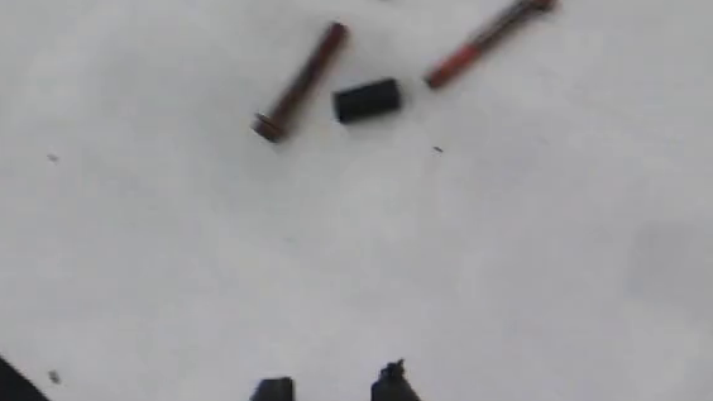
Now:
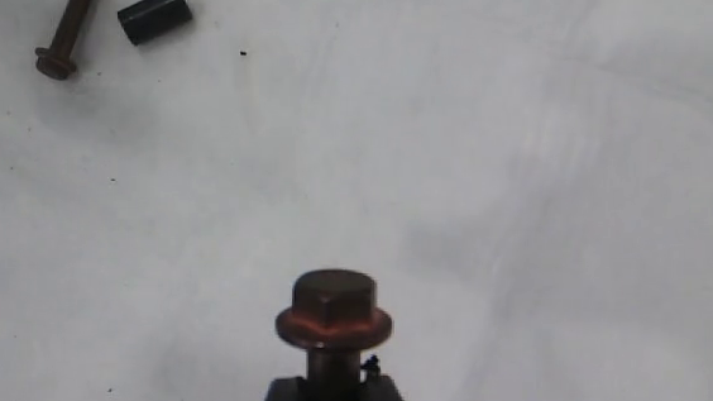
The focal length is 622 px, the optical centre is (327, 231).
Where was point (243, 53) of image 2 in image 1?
[437, 149]
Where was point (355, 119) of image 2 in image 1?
[533, 240]
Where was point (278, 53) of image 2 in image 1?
[472, 157]
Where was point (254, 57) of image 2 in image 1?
[446, 156]
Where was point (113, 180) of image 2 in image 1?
[292, 239]
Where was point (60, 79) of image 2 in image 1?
[269, 140]
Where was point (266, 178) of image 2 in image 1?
[428, 274]
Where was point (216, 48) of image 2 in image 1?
[413, 140]
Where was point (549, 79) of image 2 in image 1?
out of view
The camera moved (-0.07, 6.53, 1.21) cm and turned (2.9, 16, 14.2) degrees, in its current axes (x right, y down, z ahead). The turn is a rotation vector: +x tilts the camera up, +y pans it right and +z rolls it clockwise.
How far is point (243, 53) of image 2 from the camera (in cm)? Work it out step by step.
Same point in image 1: (437, 149)
Lens distortion: small
Without the rotation = (437, 149) rotated by (-2.9, -16, -14.2) degrees = (244, 178)
Parallax in y = 178 − 53 = 125 px
Pixels from centre = 178 − 231 = -53 px
Depth = (focal length × move down − pixels from centre × move ahead) / parallax = (622 × 6.53 − (-53) × 1.21) / 125 = (4061.66 − (-64.13)) / 125 = 4125.79 / 125 = 33.0 cm
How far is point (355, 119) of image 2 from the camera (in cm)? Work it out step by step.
Same point in image 1: (533, 240)
Lens distortion: small
Without the rotation = (533, 240) rotated by (-2.9, -16, -14.2) degrees = (354, 243)
Parallax in y = 243 − 119 = 124 px
Pixels from centre = 243 − 231 = 12 px
Depth = (focal length × move down − pixels from centre × move ahead) / parallax = (622 × 6.53 − 12 × 1.21) / 124 = (4061.66 − 14.52) / 124 = 4047.14 / 124 = 32.6 cm
